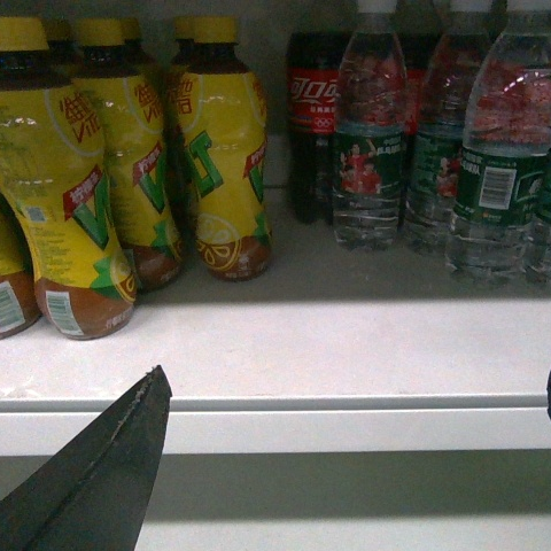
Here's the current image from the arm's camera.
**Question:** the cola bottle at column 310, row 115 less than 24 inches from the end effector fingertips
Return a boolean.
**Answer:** true

